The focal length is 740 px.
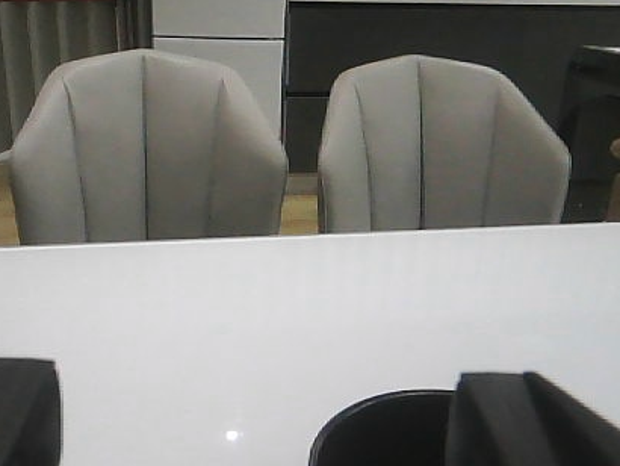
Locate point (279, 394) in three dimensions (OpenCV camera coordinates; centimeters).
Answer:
(-2.5, 13.1, 60.1)

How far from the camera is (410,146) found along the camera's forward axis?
1.392m

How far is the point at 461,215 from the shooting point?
1.415m

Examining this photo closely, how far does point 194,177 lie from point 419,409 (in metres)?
0.912

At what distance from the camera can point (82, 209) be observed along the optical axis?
4.067ft

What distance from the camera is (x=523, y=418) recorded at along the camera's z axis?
0.099m

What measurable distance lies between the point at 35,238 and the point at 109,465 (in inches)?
29.49

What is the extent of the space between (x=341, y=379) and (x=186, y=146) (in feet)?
2.498

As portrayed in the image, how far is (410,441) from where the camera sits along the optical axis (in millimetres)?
462

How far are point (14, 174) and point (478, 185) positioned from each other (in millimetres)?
819

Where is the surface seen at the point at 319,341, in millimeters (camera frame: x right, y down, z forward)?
(9, 100, 689)

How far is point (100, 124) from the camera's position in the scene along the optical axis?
1.249 metres

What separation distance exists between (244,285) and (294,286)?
5.4 cm

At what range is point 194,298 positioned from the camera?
754 millimetres

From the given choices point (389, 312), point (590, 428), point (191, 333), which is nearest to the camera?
point (590, 428)

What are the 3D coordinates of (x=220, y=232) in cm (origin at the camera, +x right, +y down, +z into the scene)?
(-16.0, -0.1, 130.7)

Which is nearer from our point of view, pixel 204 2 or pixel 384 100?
pixel 384 100

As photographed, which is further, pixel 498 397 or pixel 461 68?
pixel 461 68

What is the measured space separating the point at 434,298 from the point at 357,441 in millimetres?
359

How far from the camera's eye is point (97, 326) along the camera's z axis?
0.688m

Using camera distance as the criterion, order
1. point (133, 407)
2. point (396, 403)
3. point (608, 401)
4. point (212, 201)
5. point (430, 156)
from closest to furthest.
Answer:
point (396, 403) → point (133, 407) → point (608, 401) → point (212, 201) → point (430, 156)

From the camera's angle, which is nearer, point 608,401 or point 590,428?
point 590,428

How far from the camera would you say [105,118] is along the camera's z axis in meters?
1.252
